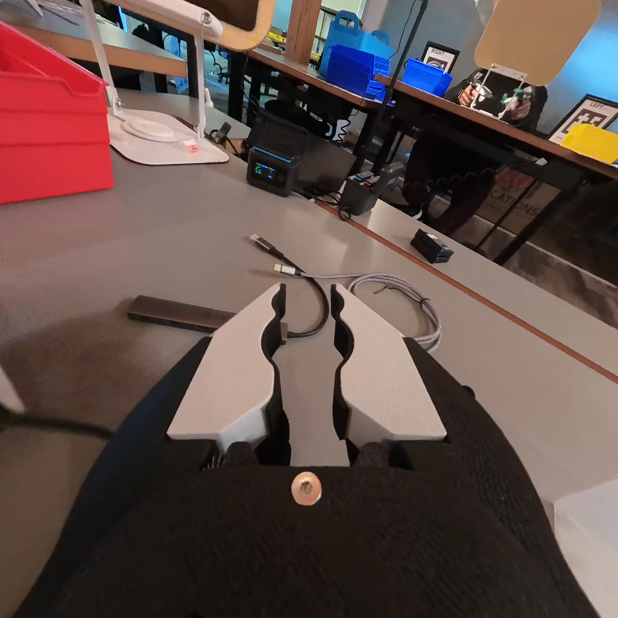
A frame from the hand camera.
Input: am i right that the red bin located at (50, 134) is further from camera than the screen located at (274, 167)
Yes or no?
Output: No.
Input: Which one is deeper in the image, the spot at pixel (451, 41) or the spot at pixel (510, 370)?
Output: spot at pixel (451, 41)
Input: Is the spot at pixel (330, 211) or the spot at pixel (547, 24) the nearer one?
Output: spot at pixel (330, 211)
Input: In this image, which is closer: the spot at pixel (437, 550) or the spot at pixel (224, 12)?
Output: spot at pixel (437, 550)
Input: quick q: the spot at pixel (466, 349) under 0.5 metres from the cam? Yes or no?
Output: Yes.
